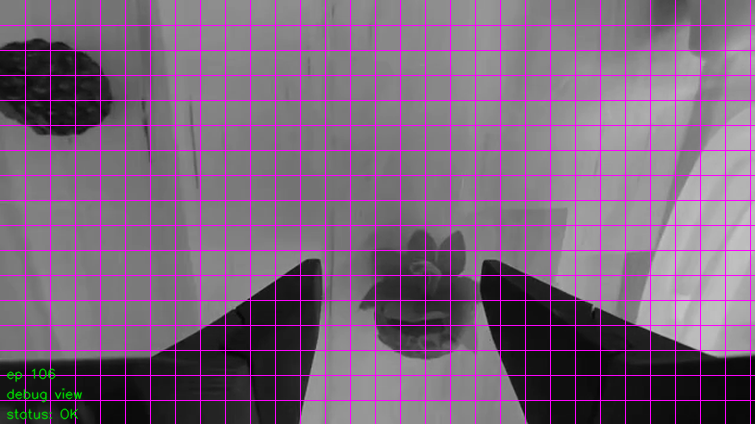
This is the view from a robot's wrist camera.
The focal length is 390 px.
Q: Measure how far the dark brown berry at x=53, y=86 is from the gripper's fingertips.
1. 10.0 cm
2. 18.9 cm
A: 1
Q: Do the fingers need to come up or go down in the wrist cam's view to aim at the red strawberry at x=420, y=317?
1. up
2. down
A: 2
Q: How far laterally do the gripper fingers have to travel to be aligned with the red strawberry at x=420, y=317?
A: 0.3 cm to the right
